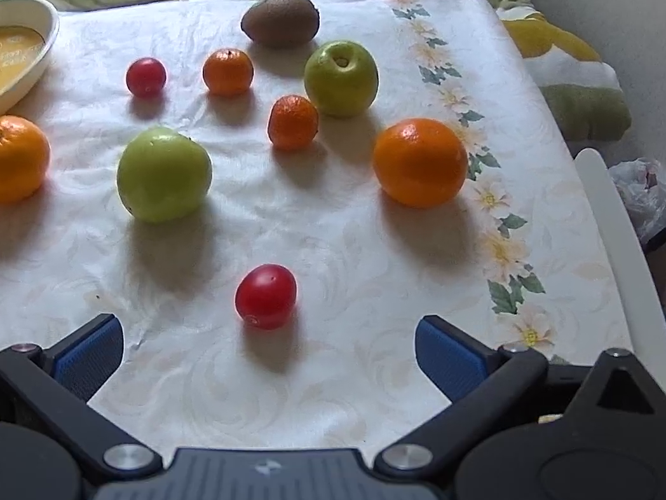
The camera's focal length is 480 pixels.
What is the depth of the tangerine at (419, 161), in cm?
28.2
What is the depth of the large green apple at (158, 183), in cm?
26.6
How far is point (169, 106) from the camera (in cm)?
33.6
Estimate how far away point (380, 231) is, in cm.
27.3
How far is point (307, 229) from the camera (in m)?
0.274
